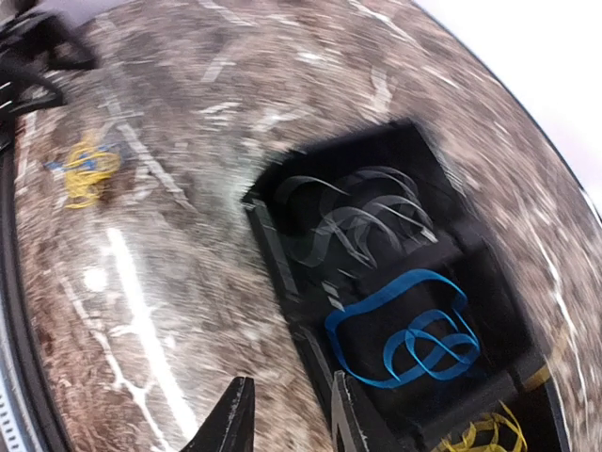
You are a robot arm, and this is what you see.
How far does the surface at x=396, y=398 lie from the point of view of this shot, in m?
0.250

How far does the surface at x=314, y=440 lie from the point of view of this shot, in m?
0.247

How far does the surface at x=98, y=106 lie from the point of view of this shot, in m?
0.386

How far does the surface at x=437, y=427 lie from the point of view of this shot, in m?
0.178

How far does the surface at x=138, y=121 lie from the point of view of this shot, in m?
0.370

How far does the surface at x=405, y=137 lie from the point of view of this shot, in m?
0.273

